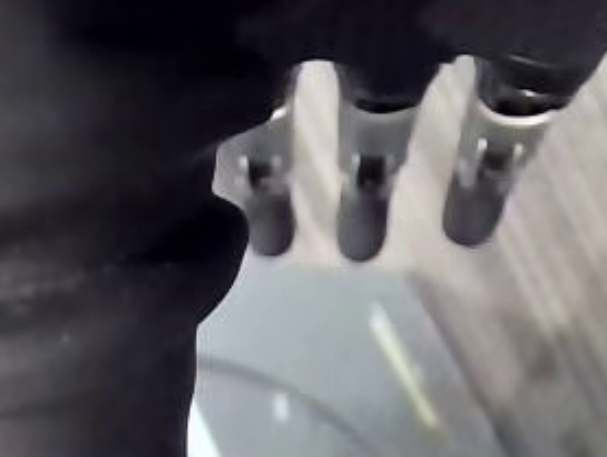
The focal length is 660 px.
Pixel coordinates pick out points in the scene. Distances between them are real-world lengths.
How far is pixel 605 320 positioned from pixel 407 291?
0.19 metres

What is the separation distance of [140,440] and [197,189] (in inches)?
0.98

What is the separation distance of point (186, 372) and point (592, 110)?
578mm

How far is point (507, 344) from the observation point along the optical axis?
61.1cm

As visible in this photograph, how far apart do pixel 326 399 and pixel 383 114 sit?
256mm

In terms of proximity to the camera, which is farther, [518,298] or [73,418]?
[518,298]

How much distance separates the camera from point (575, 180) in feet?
1.90

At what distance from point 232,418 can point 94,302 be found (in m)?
0.27

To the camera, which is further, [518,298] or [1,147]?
[518,298]

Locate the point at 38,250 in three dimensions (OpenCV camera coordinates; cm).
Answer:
(-2.0, 0.2, 5.3)

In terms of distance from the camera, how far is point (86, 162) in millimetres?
51

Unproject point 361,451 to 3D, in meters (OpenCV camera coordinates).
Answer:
(0.031, 0.121, 0.348)

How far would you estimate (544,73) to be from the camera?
0.345 feet

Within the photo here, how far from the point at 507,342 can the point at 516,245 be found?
3.60 inches

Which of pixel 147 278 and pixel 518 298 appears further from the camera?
pixel 518 298

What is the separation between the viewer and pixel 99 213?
0.176ft

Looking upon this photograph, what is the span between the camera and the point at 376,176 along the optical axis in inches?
6.11

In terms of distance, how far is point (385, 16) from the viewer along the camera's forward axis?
3.03 inches

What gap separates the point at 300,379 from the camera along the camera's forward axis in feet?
1.17

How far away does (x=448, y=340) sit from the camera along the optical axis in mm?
529

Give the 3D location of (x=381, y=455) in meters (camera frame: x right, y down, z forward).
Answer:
(0.044, 0.128, 0.361)
